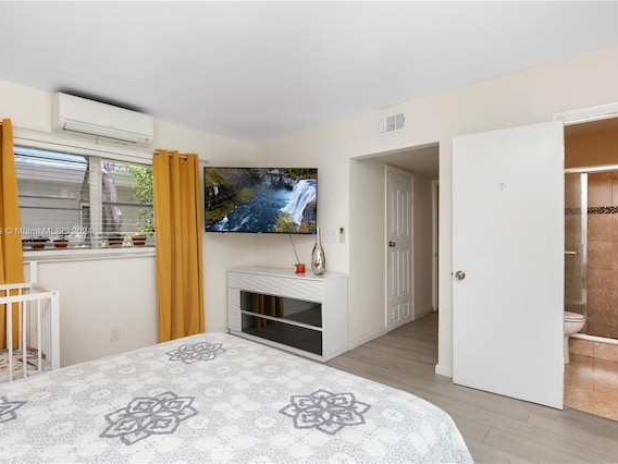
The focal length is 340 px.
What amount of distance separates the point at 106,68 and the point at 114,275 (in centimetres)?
177

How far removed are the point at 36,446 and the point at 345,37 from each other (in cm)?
232

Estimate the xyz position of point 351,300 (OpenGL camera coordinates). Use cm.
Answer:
(45, -71, -355)

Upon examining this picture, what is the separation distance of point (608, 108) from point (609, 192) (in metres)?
1.85

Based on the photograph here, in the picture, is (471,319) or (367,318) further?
(367,318)

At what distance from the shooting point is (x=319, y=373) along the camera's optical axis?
1.52 meters

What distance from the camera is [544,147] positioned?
2.34 m

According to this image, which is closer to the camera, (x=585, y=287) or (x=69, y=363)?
(x=69, y=363)

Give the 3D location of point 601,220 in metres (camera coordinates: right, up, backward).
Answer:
(3.07, 0.12, -3.63)

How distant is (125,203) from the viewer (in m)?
3.27

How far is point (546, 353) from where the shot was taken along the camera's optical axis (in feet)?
7.71

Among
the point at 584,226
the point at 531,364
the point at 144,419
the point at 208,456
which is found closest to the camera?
the point at 208,456

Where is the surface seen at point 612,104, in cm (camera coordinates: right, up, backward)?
(194, 82, -221)

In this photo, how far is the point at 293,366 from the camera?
5.27ft

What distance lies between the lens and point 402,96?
2953mm

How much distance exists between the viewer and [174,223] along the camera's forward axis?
11.2ft

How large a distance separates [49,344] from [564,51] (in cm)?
385

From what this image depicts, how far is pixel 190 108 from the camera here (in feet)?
10.3

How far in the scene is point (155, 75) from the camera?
2.47 m

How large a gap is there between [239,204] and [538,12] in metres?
2.82

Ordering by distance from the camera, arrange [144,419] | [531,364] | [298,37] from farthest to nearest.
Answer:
1. [531,364]
2. [298,37]
3. [144,419]

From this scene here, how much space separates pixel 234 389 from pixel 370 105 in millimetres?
2685

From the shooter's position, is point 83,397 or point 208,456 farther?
point 83,397
